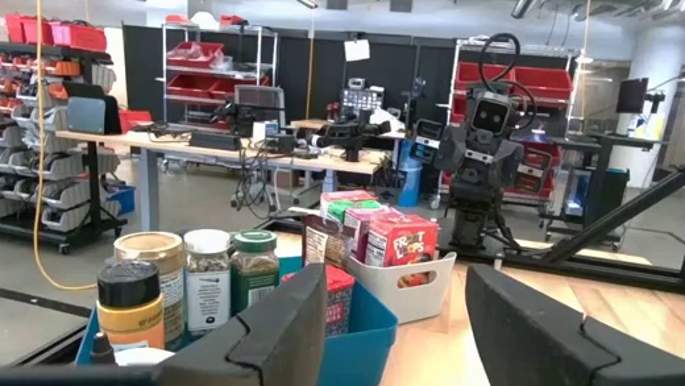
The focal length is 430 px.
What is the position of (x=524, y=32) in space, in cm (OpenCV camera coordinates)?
(198.4, -174.2, 460.7)

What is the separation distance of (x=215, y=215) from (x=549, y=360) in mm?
3701

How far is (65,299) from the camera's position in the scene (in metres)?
2.168

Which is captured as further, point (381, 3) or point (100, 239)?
point (381, 3)

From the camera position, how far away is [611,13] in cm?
430.9

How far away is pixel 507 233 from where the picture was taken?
772 millimetres

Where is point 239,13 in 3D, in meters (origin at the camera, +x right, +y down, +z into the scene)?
(-1.209, -2.100, 5.148)

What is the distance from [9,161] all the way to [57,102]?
0.534 metres

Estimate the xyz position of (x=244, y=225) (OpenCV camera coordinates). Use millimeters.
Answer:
(-770, 263, 3391)

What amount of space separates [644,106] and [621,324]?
380.1cm

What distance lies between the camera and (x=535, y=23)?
4574mm

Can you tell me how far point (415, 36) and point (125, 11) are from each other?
11.307ft

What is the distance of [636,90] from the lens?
342.0cm

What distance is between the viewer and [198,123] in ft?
15.832

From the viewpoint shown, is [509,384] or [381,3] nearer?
[509,384]

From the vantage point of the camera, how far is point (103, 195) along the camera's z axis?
2995 mm

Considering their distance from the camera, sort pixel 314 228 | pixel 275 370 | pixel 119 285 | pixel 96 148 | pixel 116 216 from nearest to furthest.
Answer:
pixel 275 370 → pixel 119 285 → pixel 314 228 → pixel 96 148 → pixel 116 216

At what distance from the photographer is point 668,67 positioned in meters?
4.111

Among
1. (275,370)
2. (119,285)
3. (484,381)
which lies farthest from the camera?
(484,381)

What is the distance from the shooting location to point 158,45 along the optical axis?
16.248ft

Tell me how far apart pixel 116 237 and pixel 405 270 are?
308.8cm

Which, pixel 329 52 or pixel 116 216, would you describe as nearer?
pixel 116 216

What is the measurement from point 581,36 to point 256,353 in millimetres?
5378
